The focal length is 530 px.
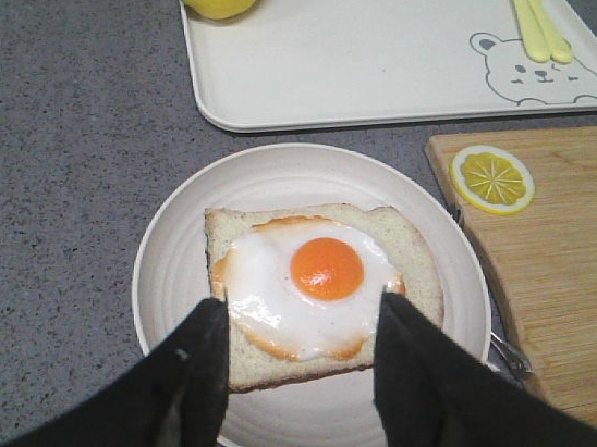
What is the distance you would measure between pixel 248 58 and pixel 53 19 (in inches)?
6.20

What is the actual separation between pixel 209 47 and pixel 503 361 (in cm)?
31.4

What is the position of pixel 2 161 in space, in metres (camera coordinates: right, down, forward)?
(-0.189, -0.040, 0.343)

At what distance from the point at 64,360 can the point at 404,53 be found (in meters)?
0.352

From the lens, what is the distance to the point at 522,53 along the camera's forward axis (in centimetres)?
48.1

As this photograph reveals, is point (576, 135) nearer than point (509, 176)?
No

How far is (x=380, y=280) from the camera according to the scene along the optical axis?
12.10 inches

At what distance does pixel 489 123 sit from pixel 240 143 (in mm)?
201

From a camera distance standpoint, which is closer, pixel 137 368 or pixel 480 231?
pixel 137 368

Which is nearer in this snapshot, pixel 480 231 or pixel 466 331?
pixel 466 331

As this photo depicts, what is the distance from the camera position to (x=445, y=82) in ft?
1.456

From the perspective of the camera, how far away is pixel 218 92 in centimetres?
40.1

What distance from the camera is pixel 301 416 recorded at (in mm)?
283

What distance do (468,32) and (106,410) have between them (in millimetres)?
497

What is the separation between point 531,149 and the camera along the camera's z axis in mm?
395

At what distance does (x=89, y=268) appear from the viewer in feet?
1.022

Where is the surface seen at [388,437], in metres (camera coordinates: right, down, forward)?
(0.018, 0.042, 0.108)

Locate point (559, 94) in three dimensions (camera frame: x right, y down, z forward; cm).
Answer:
(22.3, -11.1, 45.6)

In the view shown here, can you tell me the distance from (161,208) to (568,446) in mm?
270

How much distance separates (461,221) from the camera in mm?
353

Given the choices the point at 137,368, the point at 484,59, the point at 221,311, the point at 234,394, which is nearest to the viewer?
the point at 137,368

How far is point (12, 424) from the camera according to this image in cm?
26.1

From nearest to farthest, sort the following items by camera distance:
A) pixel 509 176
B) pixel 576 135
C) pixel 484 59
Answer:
pixel 509 176, pixel 576 135, pixel 484 59
